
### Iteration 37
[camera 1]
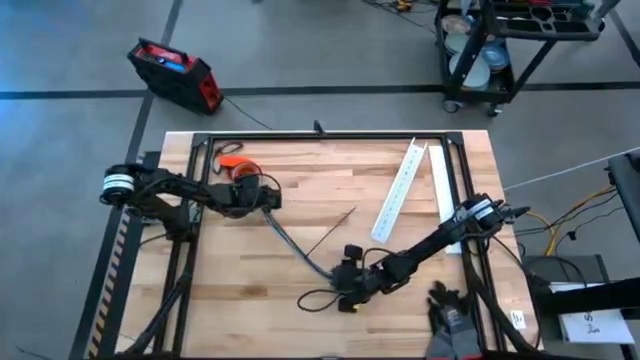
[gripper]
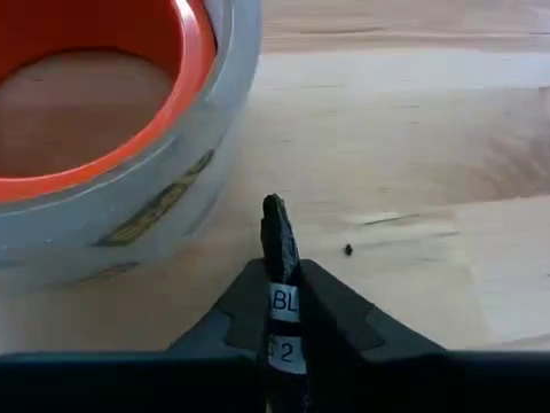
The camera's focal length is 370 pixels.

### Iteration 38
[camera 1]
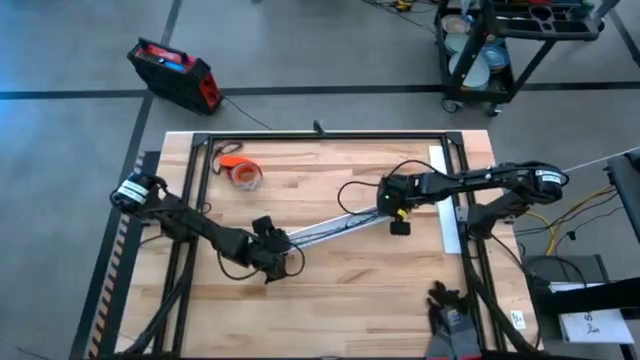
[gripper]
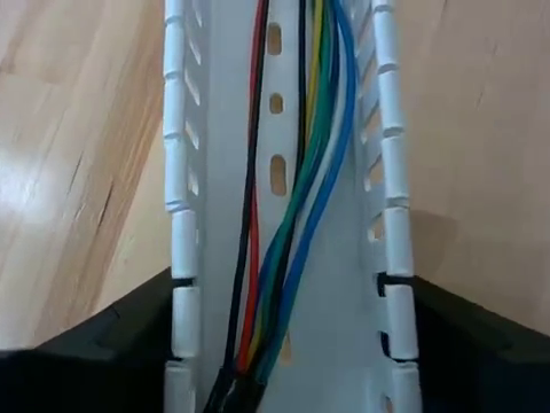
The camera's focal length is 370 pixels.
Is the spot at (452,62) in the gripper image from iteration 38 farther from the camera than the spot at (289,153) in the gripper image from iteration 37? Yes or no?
yes
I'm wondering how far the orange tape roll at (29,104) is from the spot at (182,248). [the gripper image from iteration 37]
6.6 cm
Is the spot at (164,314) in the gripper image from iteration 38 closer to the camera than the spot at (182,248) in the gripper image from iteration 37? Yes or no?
yes
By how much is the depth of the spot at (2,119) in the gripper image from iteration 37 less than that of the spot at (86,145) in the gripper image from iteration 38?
5.2 cm
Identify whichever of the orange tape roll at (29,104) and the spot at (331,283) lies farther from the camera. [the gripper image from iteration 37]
the orange tape roll at (29,104)
